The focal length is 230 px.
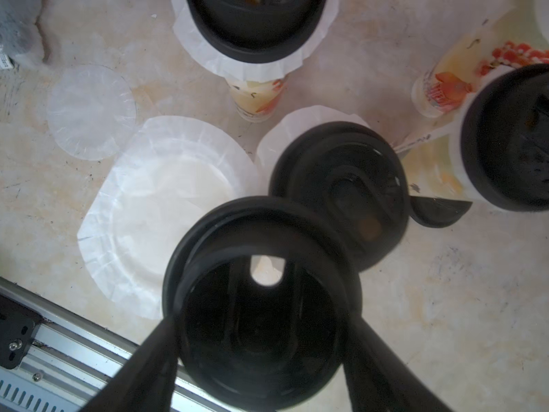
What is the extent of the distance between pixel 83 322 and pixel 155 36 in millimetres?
377

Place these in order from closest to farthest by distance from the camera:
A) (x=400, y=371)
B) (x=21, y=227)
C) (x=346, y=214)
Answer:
(x=400, y=371)
(x=346, y=214)
(x=21, y=227)

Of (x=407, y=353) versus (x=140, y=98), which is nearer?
(x=140, y=98)

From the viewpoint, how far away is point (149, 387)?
0.067m

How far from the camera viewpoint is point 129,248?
142 mm

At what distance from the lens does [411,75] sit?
0.336 m

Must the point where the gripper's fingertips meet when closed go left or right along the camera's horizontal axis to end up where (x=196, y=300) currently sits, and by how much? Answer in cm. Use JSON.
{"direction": "left", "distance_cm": 2.5}

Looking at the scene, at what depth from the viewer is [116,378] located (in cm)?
6.0

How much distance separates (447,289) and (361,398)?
348 millimetres

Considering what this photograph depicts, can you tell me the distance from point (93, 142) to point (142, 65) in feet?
0.388

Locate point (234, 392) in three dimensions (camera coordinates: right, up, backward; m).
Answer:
(-0.016, -0.070, -0.093)

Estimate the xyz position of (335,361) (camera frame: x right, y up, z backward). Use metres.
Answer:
(0.023, -0.056, -0.092)

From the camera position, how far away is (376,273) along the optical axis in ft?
1.109

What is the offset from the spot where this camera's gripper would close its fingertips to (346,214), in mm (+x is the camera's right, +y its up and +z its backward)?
(47, 45, -41)

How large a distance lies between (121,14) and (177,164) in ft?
0.990

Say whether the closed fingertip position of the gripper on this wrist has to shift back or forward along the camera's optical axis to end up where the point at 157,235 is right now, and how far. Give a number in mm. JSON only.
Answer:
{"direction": "forward", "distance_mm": 50}

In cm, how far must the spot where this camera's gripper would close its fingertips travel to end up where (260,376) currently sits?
1.6

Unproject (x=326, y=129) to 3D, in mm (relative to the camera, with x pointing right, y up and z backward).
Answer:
(31, 43, -140)

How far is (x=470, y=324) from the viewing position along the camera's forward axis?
354mm

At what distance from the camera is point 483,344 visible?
1.172 feet

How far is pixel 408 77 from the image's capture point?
1.102ft

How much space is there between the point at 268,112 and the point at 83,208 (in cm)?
27.5

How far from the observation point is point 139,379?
62 mm

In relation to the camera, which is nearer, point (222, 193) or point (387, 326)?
point (222, 193)

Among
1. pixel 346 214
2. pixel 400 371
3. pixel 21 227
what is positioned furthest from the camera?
pixel 21 227

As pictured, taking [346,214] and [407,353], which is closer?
[346,214]

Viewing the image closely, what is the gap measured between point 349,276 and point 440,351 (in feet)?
1.200
